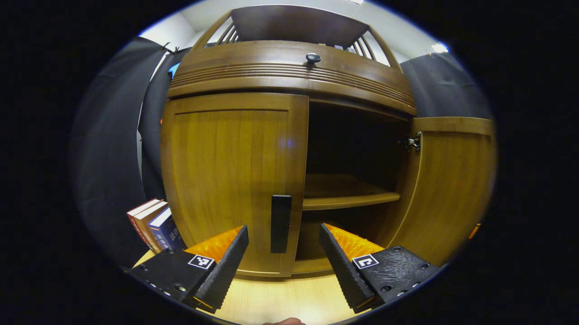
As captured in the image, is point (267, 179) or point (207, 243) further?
point (267, 179)

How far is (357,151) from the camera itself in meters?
0.465

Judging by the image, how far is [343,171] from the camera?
514 millimetres

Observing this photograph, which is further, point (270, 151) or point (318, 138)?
point (318, 138)

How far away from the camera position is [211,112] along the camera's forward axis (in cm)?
18.7

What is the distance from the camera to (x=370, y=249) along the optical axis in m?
0.077

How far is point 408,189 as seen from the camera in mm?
233

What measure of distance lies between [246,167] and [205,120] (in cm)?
11.0

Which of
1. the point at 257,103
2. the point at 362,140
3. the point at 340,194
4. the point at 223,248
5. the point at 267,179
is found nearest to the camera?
the point at 223,248

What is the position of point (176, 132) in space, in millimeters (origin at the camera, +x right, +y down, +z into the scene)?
(-190, -62, 186)

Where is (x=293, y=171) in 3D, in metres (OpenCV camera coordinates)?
(0.008, 0.013, 0.230)

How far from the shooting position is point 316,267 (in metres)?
0.313

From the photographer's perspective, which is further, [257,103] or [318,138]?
[318,138]

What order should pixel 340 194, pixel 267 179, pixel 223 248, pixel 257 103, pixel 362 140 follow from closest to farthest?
1. pixel 223 248
2. pixel 257 103
3. pixel 267 179
4. pixel 340 194
5. pixel 362 140

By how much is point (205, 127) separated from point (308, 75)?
18.8 centimetres

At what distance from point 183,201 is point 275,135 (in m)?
0.227

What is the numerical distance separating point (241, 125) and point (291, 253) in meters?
0.314

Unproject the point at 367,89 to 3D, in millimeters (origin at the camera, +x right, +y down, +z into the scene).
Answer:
(143, -153, 199)

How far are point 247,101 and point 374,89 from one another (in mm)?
229

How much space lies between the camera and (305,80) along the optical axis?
0.187 m

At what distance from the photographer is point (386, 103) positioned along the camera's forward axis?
0.204 m

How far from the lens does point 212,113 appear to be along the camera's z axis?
0.615 feet

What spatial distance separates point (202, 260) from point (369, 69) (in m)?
0.380
